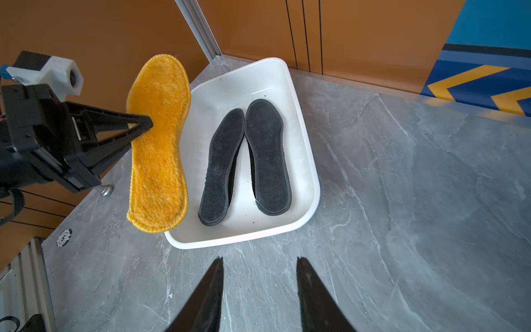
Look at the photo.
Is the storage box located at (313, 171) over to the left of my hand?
nope
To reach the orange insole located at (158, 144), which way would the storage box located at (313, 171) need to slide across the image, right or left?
left
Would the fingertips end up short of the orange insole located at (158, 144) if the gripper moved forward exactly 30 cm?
nope
